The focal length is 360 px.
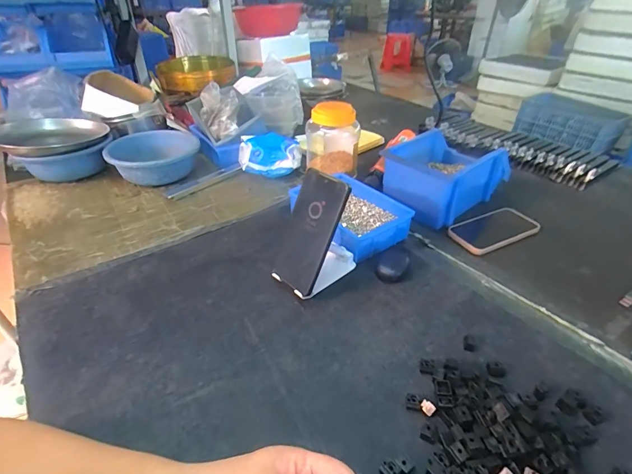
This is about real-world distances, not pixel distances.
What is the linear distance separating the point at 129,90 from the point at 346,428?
1.050 meters

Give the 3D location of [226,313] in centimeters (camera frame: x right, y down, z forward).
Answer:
(-12.4, 10.6, 50.5)

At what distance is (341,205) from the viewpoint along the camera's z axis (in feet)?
1.545

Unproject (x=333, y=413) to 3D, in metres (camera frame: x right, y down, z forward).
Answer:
(0.019, 0.188, 0.386)

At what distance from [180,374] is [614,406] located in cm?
48.4

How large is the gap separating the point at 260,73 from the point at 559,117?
1.936 m

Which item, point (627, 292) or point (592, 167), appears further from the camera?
point (592, 167)

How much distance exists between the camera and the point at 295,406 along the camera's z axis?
1.283ft

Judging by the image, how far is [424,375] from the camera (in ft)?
1.385

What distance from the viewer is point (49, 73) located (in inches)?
39.85

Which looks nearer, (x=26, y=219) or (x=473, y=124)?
(x=26, y=219)

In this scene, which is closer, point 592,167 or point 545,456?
point 545,456

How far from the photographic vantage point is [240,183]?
826 mm

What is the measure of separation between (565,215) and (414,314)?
432mm

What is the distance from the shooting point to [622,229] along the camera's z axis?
2.168ft

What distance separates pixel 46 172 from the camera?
2.659 ft

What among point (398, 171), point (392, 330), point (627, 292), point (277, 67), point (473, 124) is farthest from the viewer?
point (277, 67)

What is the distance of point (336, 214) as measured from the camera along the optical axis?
47.4cm

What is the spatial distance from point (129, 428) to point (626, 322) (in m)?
0.626

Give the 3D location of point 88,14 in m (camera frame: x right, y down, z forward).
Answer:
(-0.665, -0.651, 1.061)

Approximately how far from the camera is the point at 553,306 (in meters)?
0.516

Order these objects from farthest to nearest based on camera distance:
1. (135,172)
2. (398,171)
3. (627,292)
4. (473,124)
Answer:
(473,124) → (135,172) → (398,171) → (627,292)

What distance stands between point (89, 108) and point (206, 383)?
868mm
